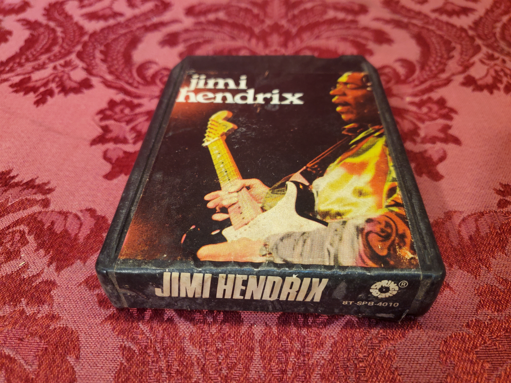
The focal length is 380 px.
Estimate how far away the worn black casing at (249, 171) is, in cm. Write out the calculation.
Endpoints: (96, 266), (445, 268)
True size ≈ 15.1 cm
Size in the image = √((445 - 96)² + (268 - 266)²) = 349 px
Depth = focal length × true size / size in the image = 380 × 15.1 / 349 = 16.4 cm
